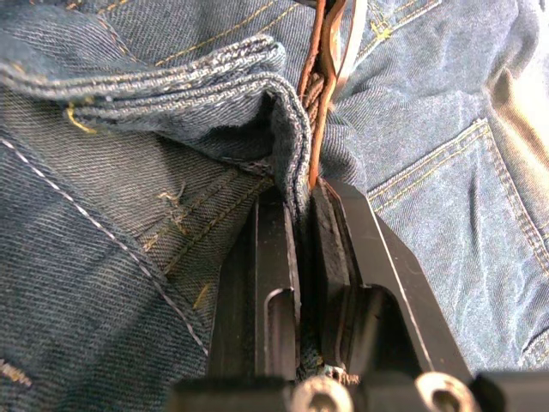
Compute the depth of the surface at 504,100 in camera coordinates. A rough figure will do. ~21cm
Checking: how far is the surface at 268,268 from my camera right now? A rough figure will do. ~6cm
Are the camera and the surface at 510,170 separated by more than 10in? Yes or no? no
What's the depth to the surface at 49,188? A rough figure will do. ~8cm
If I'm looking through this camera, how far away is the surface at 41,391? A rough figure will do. ~8cm
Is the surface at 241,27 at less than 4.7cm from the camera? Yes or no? no
